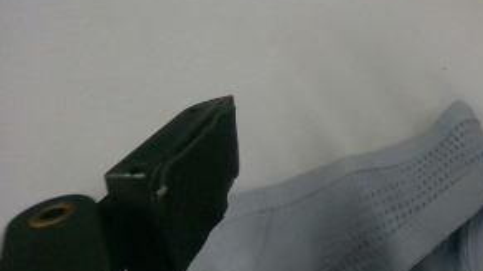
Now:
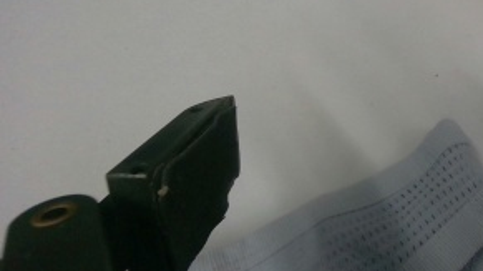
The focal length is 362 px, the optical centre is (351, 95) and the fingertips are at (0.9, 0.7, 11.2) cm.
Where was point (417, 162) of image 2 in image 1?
[433, 135]
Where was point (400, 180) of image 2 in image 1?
[417, 148]
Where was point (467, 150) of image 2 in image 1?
[476, 125]
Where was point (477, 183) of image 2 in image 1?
out of view
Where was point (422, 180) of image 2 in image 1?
[437, 149]
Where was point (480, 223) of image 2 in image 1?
out of view
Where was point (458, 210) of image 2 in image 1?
[469, 172]
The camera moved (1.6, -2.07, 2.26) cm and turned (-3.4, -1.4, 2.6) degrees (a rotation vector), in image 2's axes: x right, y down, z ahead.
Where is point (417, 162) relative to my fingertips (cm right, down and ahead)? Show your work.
In image 1: (433, 135)
Lens distortion: small
With the camera's turn undone = (433, 135) rotated by (3.4, 1.4, -2.6) degrees = (443, 110)
Shift in y = 110 - 162 = -52 px
Pixels from centre = 110 - 95 = 15 px
Depth = (focal length * move down - pixels from centre * move ahead) / shift = (362 * (-2.07) - 15 * 2.26) / (-52) = (-749.34 - 33.9) / (-52) = -783.24 / (-52) = 15.1 cm
Right of the camera = (x - centre x) * depth / focal length = (417 - 351) * 15.1 / 362 = 2.8 cm
Down from the camera = (y - centre y) * depth / focal length = (162 - 95) * 15.1 / 362 = 2.8 cm
From the fingertips = (right, down, depth) - fingertips = (2.8, 2.8, 15.1) - (0.9, 0.7, 11.2) = (1.9, 2.1, 3.9) cm
If I closed now, would that point be between the fingertips? no
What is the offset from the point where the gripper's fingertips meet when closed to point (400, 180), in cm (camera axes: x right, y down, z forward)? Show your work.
In image 1: (417, 148)
Lens distortion: small
With the camera's turn undone = (417, 148) rotated by (3.4, 1.4, -2.6) degrees = (428, 123)
Shift in y = 123 - 180 = -57 px
Pixels from centre = 123 - 95 = 28 px
Depth = (focal length * move down - pixels from centre * move ahead) / shift = (362 * (-2.07) - 28 * 2.26) / (-57) = (-749.34 - 63.28) / (-57) = -812.62 / (-57) = 14.3 cm
Right of the camera = (x - centre x) * depth / focal length = (400 - 351) * 14.3 / 362 = 1.9 cm
Down from the camera = (y - centre y) * depth / focal length = (180 - 95) * 14.3 / 362 = 3.4 cm
From the fingertips = (right, down, depth) - fingertips = (1.9, 3.4, 14.3) - (0.9, 0.7, 11.2) = (1.0, 2.7, 3.1) cm
If I closed now, would that point be between the fingertips? no
